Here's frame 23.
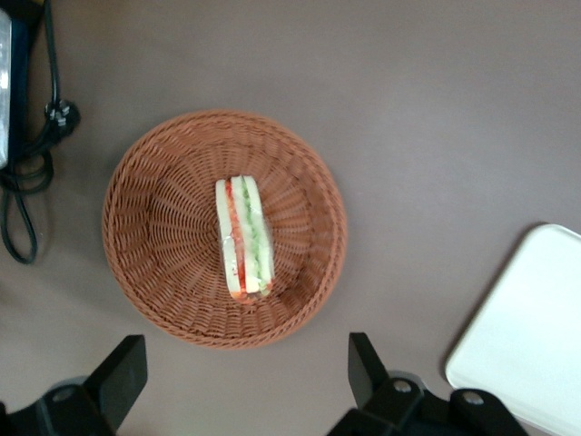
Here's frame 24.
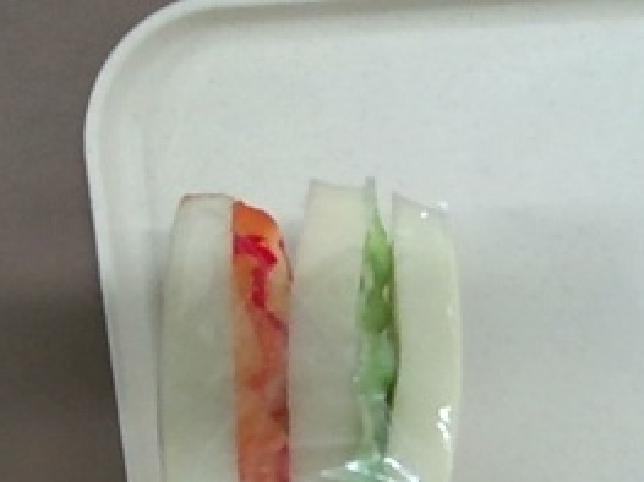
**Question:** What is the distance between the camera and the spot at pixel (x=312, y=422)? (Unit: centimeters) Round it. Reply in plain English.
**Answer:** It's about 15 centimetres away.

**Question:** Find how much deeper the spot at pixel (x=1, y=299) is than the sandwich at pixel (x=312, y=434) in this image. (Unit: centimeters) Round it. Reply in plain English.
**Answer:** Depth difference is 10 centimetres.

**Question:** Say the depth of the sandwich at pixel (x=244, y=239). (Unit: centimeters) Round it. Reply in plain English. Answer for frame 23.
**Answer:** Approximately 40 centimetres.

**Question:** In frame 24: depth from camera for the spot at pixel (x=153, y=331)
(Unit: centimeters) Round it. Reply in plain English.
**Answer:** Close to 24 centimetres.

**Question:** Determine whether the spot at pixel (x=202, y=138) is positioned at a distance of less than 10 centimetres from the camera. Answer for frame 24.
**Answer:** No.

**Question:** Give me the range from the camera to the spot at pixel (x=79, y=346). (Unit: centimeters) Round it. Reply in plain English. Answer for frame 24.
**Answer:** It's 25 centimetres away.

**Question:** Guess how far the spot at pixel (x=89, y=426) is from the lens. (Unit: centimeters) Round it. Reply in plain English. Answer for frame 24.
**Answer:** I'd say 25 centimetres.

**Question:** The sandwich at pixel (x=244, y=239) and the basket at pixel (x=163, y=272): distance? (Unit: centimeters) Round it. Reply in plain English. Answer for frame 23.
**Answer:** About 15 centimetres.

